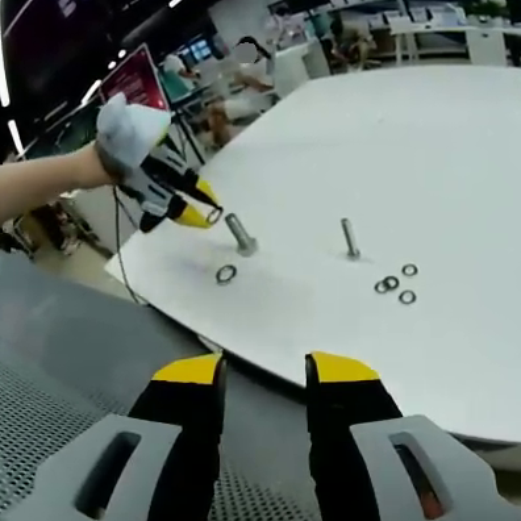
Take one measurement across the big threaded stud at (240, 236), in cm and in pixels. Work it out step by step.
Actual size ≈ 7.0 cm
Opposite edges: (225, 217), (253, 252)
Apparent size = √((253 − 225)² + (252 − 217)²) = 45 px
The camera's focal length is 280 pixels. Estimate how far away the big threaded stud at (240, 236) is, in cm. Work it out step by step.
Depth = focal length × actual size ÷ apparent size = 280 × 7.0 ÷ 45 = 43.6 cm
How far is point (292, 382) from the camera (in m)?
0.245
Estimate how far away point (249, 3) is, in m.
3.566
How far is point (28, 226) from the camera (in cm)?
375.9
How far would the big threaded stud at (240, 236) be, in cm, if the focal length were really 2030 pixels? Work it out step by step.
Depth = focal length × actual size ÷ apparent size = 2030 × 7.0 ÷ 45 = 315.8 cm
